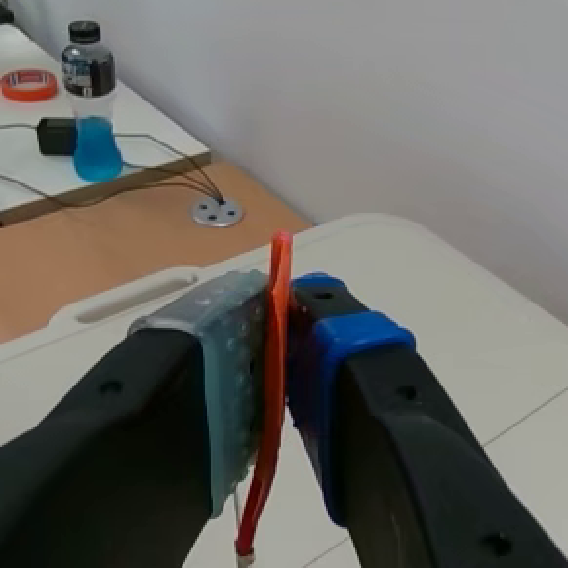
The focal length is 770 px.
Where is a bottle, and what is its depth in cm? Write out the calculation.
Position in the image: (90, 71)
Edges: (84, 21), (100, 180)
Size in the image = sqrt((100 - 84)**2 + (180 - 21)**2) = 160 px
Physical size ~ 22.4 cm
Depth = focal length * physical size / size in the image = 770 * 22.4 / 160 = 107.8 cm
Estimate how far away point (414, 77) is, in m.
0.847
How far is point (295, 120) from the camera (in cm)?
103.7
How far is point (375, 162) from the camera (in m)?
0.950
